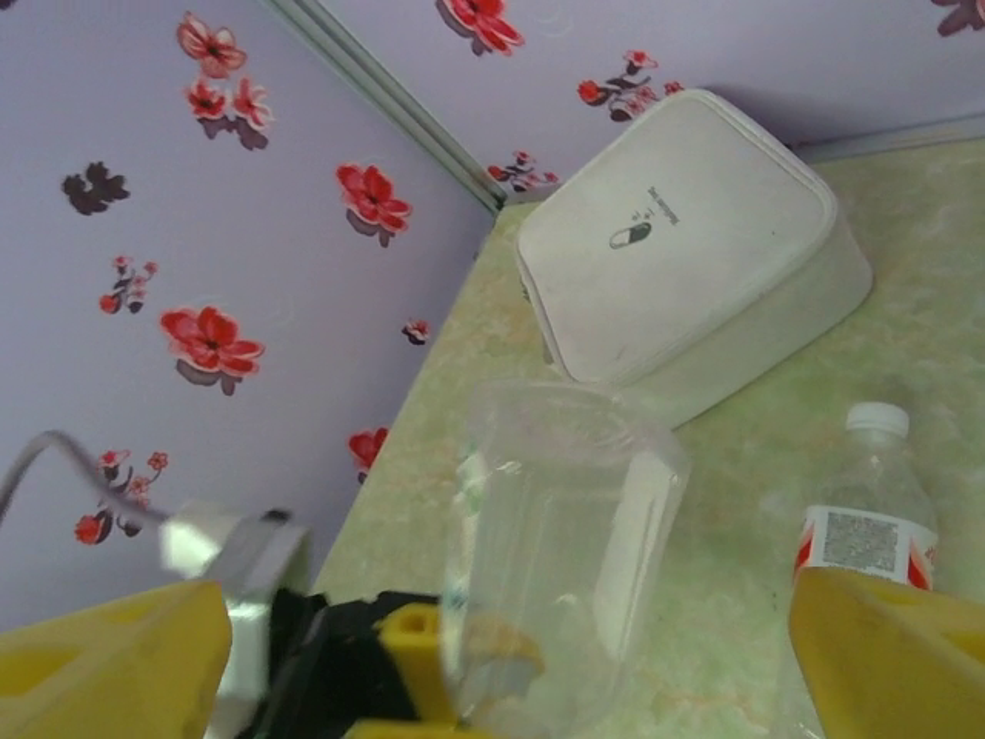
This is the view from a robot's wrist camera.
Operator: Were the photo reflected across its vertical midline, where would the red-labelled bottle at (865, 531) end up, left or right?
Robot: Left
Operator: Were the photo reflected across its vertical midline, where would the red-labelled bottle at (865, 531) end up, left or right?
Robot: Left
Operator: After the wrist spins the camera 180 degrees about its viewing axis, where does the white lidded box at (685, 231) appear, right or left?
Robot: Left
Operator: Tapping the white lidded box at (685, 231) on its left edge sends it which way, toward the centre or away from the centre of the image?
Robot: Away from the centre
